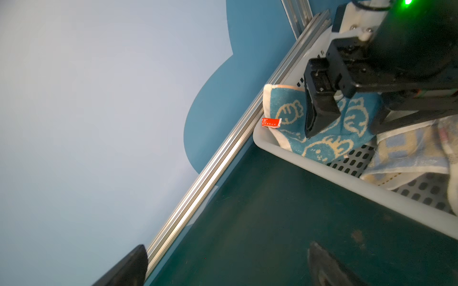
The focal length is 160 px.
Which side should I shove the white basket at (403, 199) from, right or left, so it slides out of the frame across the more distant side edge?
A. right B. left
A. right
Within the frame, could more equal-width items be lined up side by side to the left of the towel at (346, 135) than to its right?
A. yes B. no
A. yes
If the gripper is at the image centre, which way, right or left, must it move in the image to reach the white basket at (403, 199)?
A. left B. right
B. right
